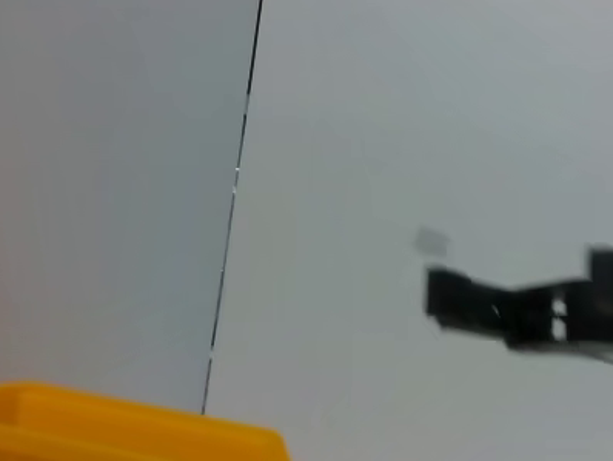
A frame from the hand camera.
Guess how far the spot at (265, 324) is from the lens. [cm] 89.2 centimetres
What depth does the camera see the spot at (83, 302) at in cm? 71.4 centimetres
depth from camera for the spot at (535, 282)
[cm] 81.9 centimetres
Could you estimate how far the spot at (56, 133) is from the camera in cm? 66.8 centimetres
